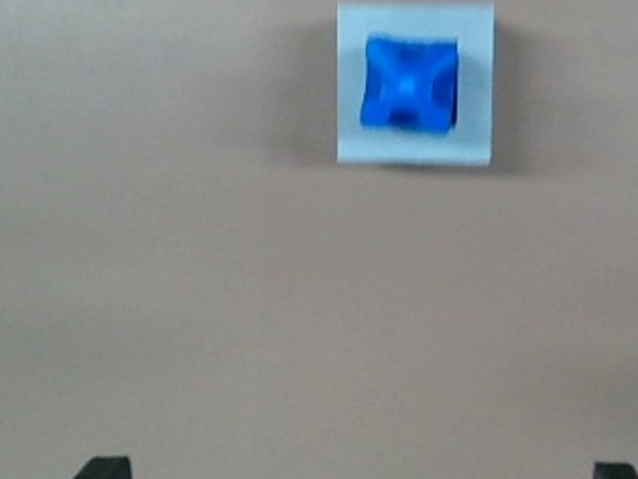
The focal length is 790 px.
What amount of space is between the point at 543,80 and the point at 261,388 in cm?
29.6

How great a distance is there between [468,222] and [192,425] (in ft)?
0.823

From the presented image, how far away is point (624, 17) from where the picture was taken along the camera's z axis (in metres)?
0.488

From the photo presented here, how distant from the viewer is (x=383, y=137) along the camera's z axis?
455 mm

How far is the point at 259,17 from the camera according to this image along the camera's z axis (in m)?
0.530

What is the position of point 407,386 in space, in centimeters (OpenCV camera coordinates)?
(6.4, 10.5, 56.3)

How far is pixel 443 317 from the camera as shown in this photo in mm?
549

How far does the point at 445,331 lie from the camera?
55.1 centimetres

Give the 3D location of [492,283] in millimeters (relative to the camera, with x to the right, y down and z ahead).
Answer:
(121, 30, 538)

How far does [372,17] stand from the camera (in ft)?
1.449

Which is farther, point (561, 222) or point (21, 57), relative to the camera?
point (21, 57)

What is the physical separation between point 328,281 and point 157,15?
216 millimetres

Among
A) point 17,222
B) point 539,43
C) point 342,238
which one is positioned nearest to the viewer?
point 539,43

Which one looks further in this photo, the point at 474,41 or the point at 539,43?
the point at 539,43

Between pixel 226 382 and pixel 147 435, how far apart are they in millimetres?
73

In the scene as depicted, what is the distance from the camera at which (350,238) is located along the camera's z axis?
1.802ft

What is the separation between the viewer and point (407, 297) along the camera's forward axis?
551mm

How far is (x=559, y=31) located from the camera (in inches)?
19.56

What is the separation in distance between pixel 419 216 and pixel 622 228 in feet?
0.459

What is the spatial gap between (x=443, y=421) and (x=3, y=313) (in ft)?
1.075

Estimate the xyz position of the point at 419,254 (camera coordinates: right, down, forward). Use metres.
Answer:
(0.071, 0.010, 0.543)

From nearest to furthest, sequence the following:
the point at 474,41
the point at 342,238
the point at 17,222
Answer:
1. the point at 474,41
2. the point at 342,238
3. the point at 17,222

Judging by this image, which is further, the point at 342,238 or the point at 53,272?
the point at 53,272
